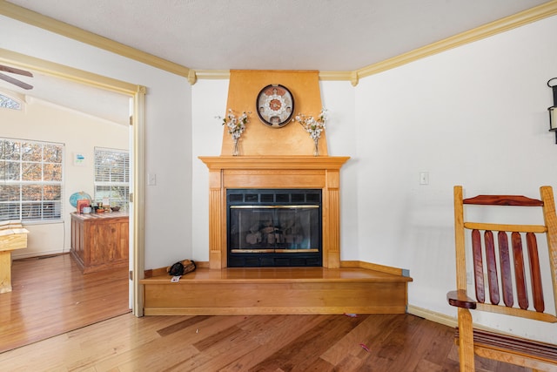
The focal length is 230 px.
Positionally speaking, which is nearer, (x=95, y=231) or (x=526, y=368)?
(x=526, y=368)

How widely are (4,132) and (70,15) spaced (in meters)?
3.62

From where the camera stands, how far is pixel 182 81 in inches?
98.5

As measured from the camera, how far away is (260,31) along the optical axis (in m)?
1.93

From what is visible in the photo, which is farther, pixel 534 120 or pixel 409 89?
pixel 409 89

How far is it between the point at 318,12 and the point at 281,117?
3.33ft

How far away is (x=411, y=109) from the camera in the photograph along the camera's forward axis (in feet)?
7.38

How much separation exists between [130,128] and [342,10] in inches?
82.5

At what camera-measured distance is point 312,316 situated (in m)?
2.14

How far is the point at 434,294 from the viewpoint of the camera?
6.84 feet

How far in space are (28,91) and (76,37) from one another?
283cm

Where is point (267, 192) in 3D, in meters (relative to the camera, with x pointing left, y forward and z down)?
(0.12, 2.54, 0.08)

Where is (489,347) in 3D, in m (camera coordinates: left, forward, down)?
(-1.02, 1.12, 0.78)

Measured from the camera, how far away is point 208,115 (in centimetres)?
258

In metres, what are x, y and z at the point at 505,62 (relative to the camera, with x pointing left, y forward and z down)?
(-1.80, 1.83, -0.98)

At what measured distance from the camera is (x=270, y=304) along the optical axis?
7.13ft

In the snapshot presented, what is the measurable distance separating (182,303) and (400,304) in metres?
2.07

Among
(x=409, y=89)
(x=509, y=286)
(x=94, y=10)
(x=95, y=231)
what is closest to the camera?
(x=509, y=286)

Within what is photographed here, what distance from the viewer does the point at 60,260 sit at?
3859 mm

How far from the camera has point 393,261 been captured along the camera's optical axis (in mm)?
2324

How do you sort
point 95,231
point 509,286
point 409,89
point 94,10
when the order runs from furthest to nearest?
1. point 95,231
2. point 409,89
3. point 94,10
4. point 509,286

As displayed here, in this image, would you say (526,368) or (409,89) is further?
(409,89)

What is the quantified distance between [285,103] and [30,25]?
2131 mm
